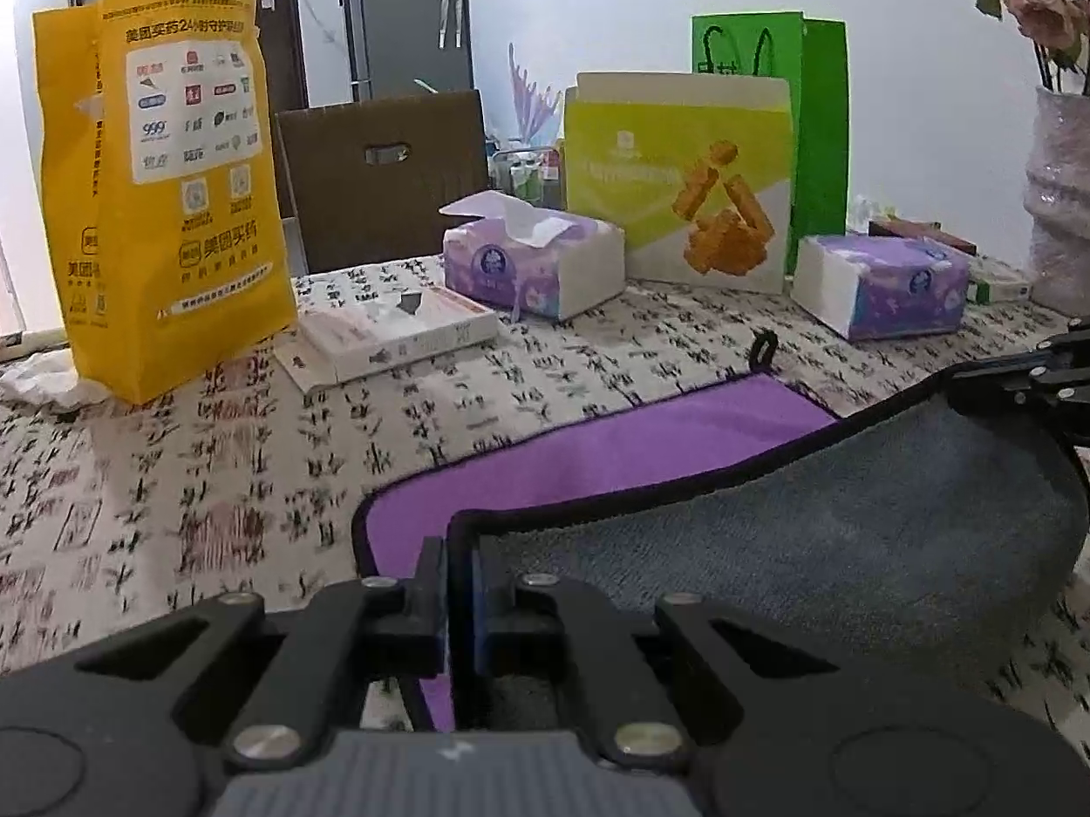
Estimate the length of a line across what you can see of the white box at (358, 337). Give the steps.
Real size ≈ 15.8 cm
Opposite edges: (280, 360), (477, 303)
Size in pixels = sqrt((477 - 280)^2 + (360 - 303)^2) = 205 px
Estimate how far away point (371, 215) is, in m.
1.215
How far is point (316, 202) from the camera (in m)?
1.179
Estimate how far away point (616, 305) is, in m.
0.546
